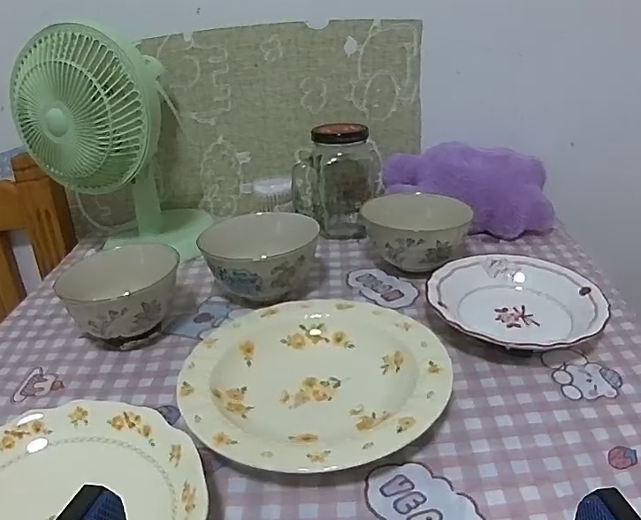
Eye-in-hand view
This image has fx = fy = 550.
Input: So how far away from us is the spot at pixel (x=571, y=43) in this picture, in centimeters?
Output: 66.7 centimeters.
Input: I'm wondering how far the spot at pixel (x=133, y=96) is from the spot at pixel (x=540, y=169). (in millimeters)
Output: 521 millimeters.
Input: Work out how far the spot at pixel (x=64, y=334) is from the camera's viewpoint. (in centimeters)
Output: 53.4 centimeters.
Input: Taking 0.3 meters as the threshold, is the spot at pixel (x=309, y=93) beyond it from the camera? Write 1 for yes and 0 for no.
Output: 1
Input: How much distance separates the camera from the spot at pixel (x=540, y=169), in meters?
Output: 0.696 meters.
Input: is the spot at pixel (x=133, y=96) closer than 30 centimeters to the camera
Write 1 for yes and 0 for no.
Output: 0
